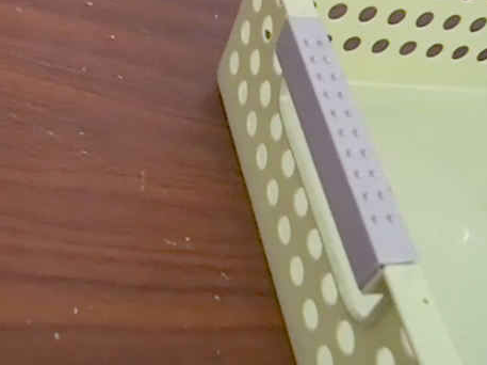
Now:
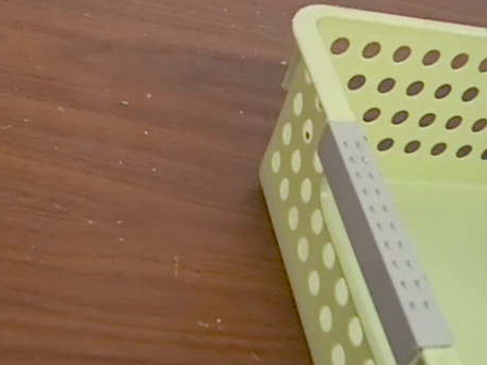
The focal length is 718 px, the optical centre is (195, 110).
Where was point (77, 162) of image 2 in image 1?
[36, 68]
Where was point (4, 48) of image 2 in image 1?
out of view
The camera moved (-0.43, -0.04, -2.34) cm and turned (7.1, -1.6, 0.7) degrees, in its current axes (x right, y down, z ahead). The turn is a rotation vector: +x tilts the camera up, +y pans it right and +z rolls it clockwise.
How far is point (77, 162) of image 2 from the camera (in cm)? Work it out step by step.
Same point in image 1: (36, 68)
Lens distortion: small
Corrected for the turn = (36, 68) rotated by (-7.1, 1.6, -0.7) degrees = (57, 159)
Parallax in x = 57 - 77 = -20 px
Pixels from centre = 57 - 195 = -138 px
Depth = (focal length * move right - pixels from centre * move ahead) / parallax = (718 * (-0.43) - (-138) * (-2.34)) / (-20) = (-308.74 - 322.92) / (-20) = -631.66 / (-20) = 31.6 cm
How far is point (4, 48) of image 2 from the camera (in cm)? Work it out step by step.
Same point in image 1: out of view, so can't triangulate
Estimated depth ~ 35.9 cm
